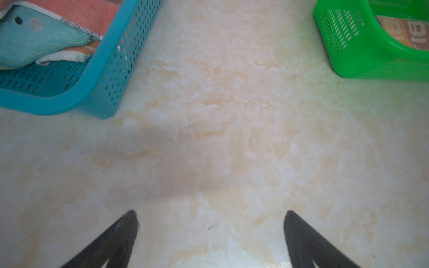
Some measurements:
<question>distance from camera to the whale towel seen at column 35, row 39? I need it in cm. Return JSON.</question>
<answer>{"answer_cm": 19.7}</answer>
<question>The spot at column 72, row 201 and the blue basket seen at column 76, row 102: distance? I need it in cm. Return JSON.</question>
<answer>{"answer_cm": 13.8}</answer>
<question>Report the depth value at the spot at column 72, row 201. I need it in cm. Return JSON.</question>
<answer>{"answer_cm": 18.3}</answer>
<question>How far off is the blue basket seen at column 76, row 102 from whoever took this picture? I need it in cm. Return JSON.</question>
<answer>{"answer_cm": 11.4}</answer>
<question>Of the two, the bare table seen at column 221, row 139 and the spot at column 105, row 61, which one is farther back? Return JSON.</question>
<answer>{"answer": "bare table seen at column 221, row 139"}</answer>
<question>distance from camera to the spot at column 326, row 143? I need it in cm. Return JSON.</question>
<answer>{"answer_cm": 25.7}</answer>
<question>Can you see whether the spot at column 295, row 63 or the spot at column 331, row 152 is farther from the camera? Return JSON.</question>
<answer>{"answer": "spot at column 295, row 63"}</answer>
<question>Find the depth of the spot at column 121, row 100. I need it in cm. Return JSON.</question>
<answer>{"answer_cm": 22.9}</answer>
